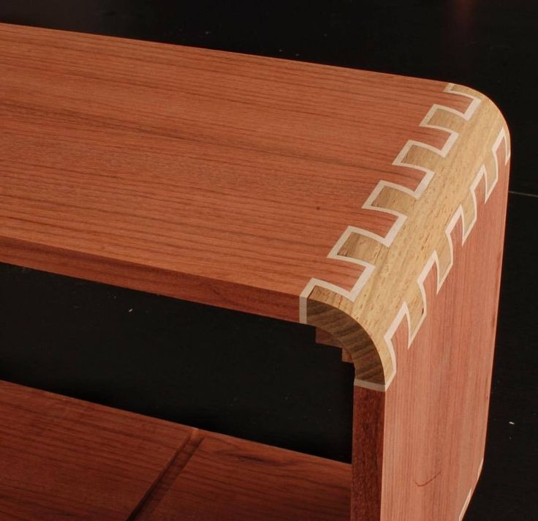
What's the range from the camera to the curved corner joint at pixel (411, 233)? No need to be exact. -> It's 114 cm away.
